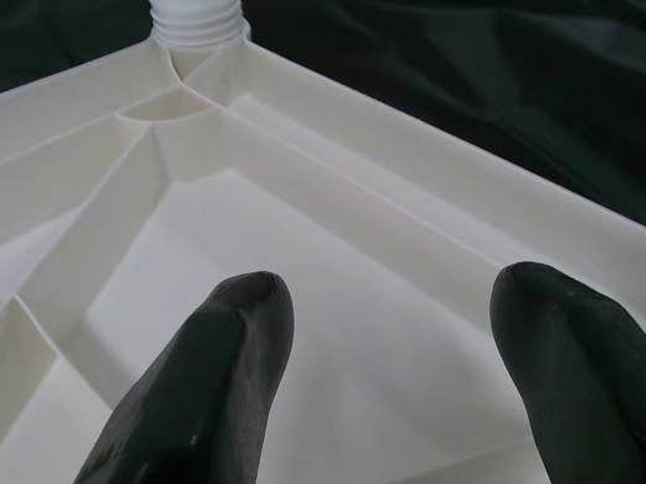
closer to camera: pixel [46, 431] or pixel [111, 272]? Reply in plain English.
Pixel [46, 431] is closer to the camera.
Say how far pixel [158, 382] is from pixel [499, 219]. Measure in inches. Reply in plain English.
Around 6.0 inches.
What is the distance between the camera and pixel [499, 219]? Measure in inches. Reply in plain English.
It's about 7.3 inches away.
Compute the norm of the vector from pixel [244, 152] to pixel [269, 171]. Measure in inches. Reply in plain English.
Close to 0.7 inches.
Identify whichever of pixel [269, 171] and pixel [444, 89] lies farther from the camera. Reply in plain English.
Probably pixel [444, 89].
Checking: how far is pixel [244, 152] from my camera right now? Measure in inches. Reply in plain English.
It's roughly 8.8 inches from the lens.
How distant is pixel [46, 431] from pixel [444, 89]? Measure in inches. Reply in plain English.
About 9.9 inches, straight-line.
